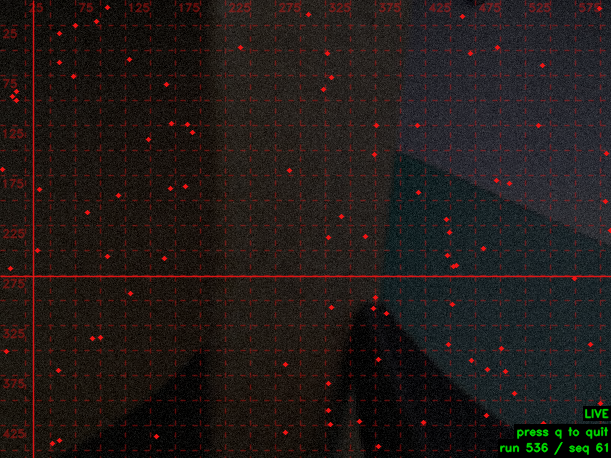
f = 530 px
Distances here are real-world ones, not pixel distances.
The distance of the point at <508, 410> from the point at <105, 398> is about 349 mm.
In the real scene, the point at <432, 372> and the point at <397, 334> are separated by 14 mm, point to point.
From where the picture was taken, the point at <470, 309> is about 482 mm away.
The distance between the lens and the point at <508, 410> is 435 mm.
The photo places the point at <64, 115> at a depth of 163 mm.
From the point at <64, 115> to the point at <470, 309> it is 404 mm.
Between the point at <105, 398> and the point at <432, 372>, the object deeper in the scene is the point at <105, 398>.
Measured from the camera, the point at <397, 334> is 104 mm away.
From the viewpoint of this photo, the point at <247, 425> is 67 mm away.
